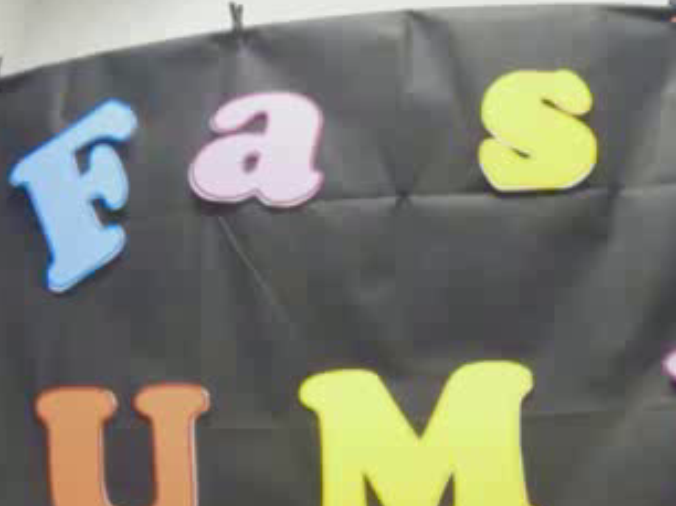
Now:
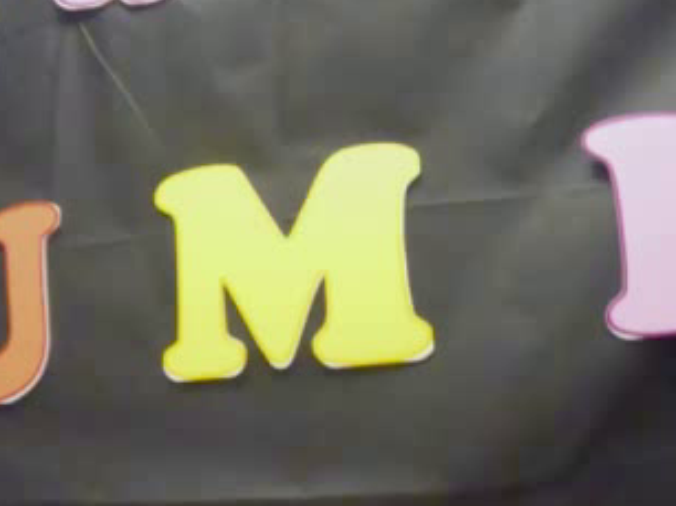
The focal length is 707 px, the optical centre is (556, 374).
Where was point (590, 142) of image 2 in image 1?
[670, 365]
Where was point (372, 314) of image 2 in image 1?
[493, 504]
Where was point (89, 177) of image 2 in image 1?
[233, 365]
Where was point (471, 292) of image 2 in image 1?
[575, 487]
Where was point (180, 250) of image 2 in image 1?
[324, 443]
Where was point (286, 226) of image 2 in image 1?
[419, 429]
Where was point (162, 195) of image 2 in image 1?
[306, 392]
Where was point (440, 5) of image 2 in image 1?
[544, 234]
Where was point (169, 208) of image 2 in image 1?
[313, 405]
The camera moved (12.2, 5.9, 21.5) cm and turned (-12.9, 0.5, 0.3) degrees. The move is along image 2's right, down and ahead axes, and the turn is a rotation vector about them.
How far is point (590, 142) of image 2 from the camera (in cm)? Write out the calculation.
Match in image 1: (670, 365)
Lens distortion: too large to triangulate
Depth ≈ 81.2 cm
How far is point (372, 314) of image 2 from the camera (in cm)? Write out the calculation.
Match in image 1: (493, 504)
Lens distortion: too large to triangulate
Depth ≈ 81.8 cm
